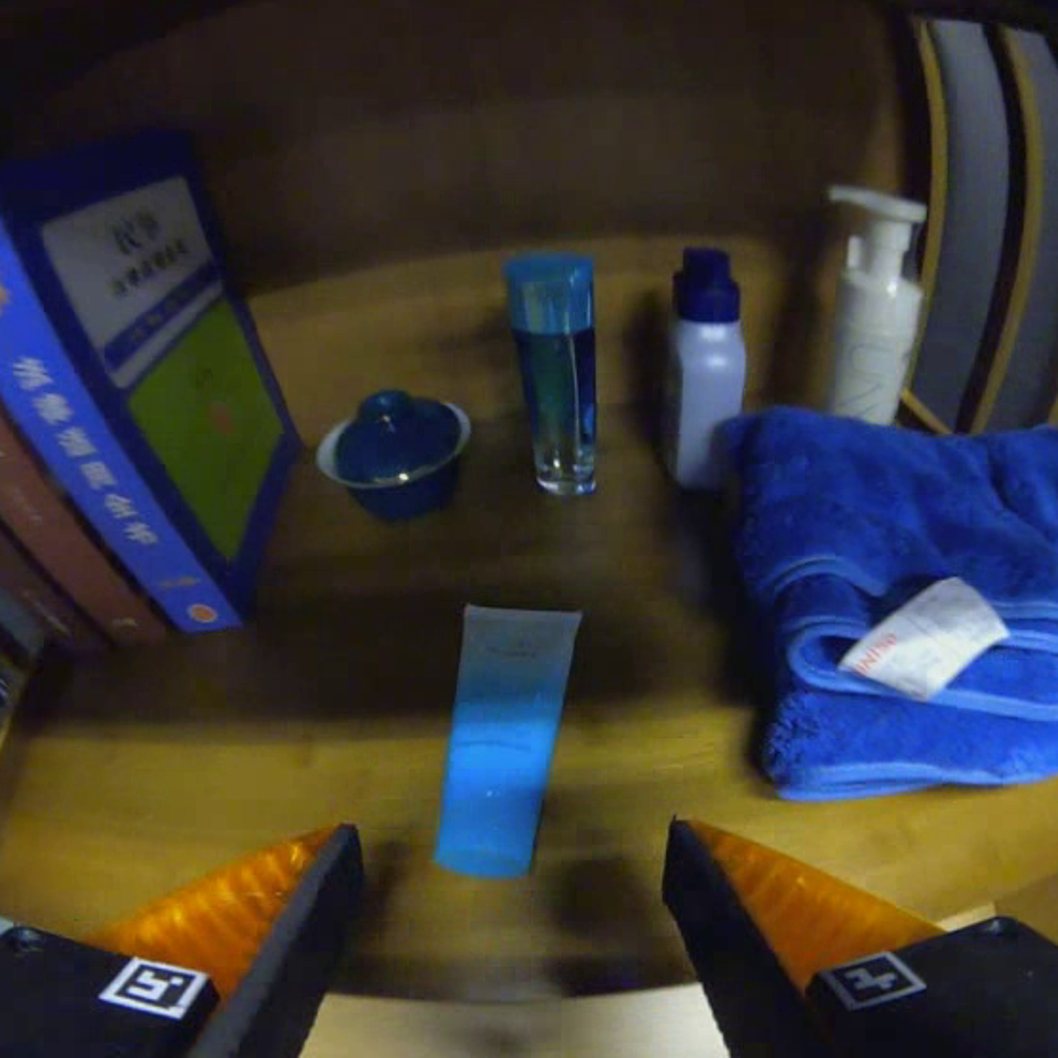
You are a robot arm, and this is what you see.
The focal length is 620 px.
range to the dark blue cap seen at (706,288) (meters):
0.220
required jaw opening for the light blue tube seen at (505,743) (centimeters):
3.8
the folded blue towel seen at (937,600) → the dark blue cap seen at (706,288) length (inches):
6.7
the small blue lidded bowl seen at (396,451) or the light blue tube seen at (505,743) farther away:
small blue lidded bowl
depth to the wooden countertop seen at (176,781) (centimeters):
22.2
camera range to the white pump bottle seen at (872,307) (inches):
8.7
